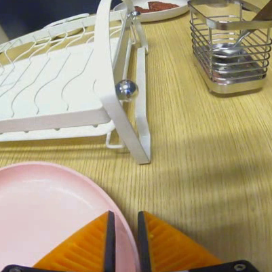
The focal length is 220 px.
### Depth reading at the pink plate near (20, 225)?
6.6 inches

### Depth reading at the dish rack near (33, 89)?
12.4 inches

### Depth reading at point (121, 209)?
6.7 inches

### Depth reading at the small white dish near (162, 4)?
17.6 inches

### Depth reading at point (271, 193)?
5.8 inches

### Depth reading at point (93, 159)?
8.2 inches

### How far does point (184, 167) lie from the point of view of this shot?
7.2 inches

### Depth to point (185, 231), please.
5.8 inches

